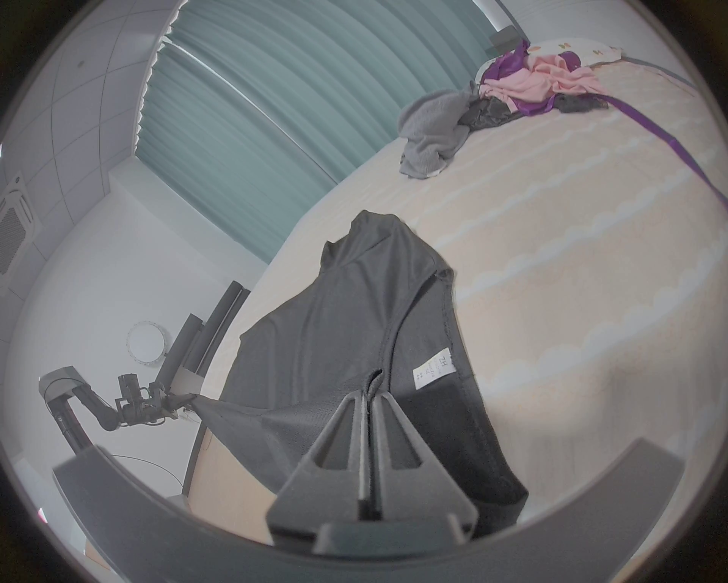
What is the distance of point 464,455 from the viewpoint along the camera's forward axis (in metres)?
0.08

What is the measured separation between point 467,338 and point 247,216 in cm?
258.3

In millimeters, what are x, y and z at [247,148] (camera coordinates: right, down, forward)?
(-1081, -1324, 1416)

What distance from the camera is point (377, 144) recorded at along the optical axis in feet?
4.36

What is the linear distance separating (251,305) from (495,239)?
2.918 ft

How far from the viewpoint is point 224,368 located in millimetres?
558

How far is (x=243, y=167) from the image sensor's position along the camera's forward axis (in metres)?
1.57

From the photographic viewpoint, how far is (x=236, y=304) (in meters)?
2.17

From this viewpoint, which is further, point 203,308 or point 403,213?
point 203,308

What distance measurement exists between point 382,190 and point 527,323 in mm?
453

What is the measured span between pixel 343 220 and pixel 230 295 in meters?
2.29

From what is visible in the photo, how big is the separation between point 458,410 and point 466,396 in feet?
0.03

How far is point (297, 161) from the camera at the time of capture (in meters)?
1.50

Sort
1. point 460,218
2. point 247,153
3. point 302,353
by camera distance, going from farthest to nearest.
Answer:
point 247,153 > point 302,353 > point 460,218

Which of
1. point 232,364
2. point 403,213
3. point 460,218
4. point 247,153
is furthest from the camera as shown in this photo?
point 247,153

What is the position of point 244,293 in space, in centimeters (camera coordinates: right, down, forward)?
(-153.9, 3.3, 230.7)

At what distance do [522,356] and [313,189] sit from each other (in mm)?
1988

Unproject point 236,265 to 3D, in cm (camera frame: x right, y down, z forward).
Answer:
(-168.1, -34.9, 232.5)

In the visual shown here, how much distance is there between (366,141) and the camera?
4.339 feet

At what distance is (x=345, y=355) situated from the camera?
20.2cm

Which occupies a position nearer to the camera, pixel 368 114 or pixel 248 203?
pixel 368 114

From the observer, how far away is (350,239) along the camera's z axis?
1.250 feet

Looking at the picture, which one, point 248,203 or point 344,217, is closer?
point 344,217
